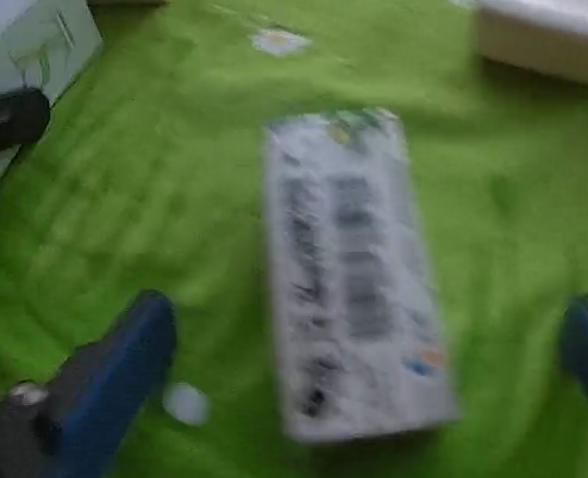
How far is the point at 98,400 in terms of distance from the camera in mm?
86

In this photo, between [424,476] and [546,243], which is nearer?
[424,476]

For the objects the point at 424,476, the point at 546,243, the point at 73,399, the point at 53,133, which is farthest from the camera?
the point at 53,133

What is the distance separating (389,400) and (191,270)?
2.74 inches

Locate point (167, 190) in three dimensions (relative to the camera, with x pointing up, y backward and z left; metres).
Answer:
(0.014, -0.149, 0.040)

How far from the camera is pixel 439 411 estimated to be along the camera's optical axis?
8.9cm

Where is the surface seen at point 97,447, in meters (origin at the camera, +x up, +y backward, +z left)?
(-0.042, -0.084, 0.040)

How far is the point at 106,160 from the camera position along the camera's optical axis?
0.158 m

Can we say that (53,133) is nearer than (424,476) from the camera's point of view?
No

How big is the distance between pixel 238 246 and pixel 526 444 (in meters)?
0.095

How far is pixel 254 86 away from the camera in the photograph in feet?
0.542

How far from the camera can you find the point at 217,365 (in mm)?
124

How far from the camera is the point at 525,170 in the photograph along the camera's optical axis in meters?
0.138

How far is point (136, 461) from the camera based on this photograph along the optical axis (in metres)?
0.115

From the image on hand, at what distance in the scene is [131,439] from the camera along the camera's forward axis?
4.64 inches

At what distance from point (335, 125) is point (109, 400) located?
84 millimetres

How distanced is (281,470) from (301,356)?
0.122 ft

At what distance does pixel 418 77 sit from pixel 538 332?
9.6 cm

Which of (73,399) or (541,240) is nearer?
(73,399)

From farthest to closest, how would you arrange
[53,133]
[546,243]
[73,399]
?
[53,133], [546,243], [73,399]

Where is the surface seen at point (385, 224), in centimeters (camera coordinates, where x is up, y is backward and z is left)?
(0.3, -10.7, -2.1)

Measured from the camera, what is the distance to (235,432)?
117 millimetres

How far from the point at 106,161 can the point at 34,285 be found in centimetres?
5.0
